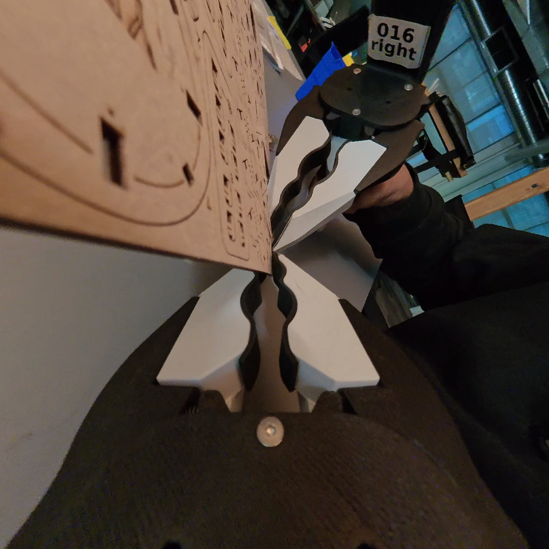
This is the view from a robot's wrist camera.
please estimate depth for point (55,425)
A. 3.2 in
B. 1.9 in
A
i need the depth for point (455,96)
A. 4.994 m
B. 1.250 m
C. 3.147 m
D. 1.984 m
A
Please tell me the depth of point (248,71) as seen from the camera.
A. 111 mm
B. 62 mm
A
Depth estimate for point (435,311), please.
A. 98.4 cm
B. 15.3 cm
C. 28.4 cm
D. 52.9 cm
C
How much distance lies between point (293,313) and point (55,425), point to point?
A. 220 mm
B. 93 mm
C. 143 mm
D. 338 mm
B
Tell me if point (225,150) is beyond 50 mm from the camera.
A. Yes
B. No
A
